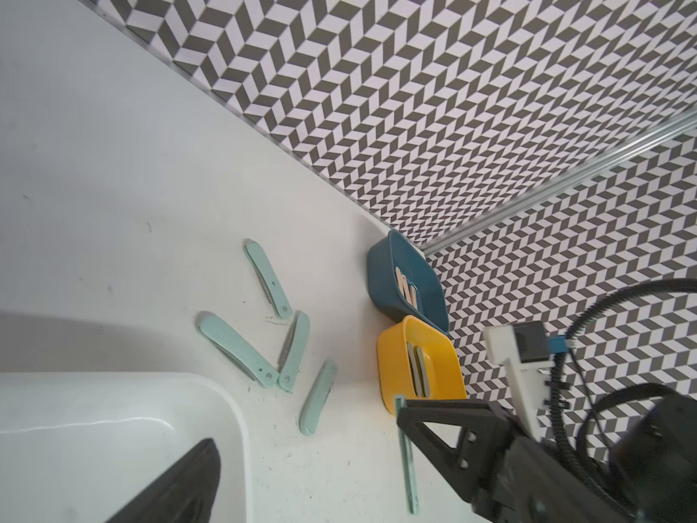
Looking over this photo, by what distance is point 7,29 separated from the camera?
26.3 centimetres

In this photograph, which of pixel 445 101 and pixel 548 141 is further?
pixel 548 141

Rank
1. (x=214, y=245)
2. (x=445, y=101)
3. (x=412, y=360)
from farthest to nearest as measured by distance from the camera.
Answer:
(x=412, y=360) → (x=445, y=101) → (x=214, y=245)

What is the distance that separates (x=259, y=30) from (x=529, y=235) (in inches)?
31.01

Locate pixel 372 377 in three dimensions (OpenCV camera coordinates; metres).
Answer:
(0.042, 0.186, 0.486)

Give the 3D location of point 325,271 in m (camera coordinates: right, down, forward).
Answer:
(-0.037, 0.019, 0.495)

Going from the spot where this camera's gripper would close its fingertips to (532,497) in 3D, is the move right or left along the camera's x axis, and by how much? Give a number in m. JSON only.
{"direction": "right", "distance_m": 0.047}

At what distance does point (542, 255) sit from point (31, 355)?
0.958 meters

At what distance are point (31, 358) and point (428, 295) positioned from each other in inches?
27.58

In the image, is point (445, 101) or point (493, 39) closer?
point (493, 39)

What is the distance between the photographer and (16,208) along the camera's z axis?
0.216 meters

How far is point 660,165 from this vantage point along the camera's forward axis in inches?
26.69

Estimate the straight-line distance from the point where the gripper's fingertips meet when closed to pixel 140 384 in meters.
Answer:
0.204

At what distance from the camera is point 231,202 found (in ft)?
1.265

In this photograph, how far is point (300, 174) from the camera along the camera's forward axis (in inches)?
21.28

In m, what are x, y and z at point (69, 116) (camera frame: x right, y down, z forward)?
(-0.247, -0.119, 0.272)

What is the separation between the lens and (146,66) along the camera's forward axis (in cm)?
35.7

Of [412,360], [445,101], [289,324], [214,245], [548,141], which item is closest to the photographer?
[214,245]

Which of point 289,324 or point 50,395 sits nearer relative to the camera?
point 50,395

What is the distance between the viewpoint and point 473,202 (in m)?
0.830

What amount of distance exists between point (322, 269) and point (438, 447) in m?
0.306

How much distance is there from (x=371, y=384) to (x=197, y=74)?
0.502 meters

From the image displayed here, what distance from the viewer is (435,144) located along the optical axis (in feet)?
2.044

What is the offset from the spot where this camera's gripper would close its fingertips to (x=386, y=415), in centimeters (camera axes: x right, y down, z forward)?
(6.2, 18.6, 38.3)

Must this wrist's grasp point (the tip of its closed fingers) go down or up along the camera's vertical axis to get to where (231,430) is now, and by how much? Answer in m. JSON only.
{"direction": "down", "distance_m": 0.064}

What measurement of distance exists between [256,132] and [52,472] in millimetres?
436

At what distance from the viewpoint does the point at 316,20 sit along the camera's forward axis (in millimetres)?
400
